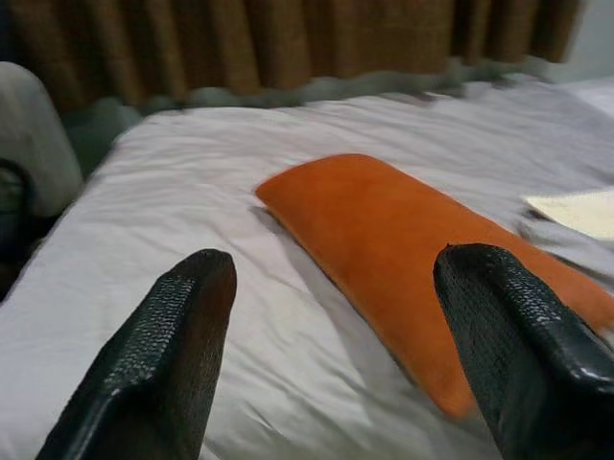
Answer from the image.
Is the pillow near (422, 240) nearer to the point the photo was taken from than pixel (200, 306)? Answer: nope
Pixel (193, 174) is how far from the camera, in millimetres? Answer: 859 millimetres
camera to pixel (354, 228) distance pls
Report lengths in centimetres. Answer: 51 centimetres
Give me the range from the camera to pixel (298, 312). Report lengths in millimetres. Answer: 515 millimetres
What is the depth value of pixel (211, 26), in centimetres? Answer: 103 centimetres
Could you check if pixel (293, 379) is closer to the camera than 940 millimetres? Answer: yep
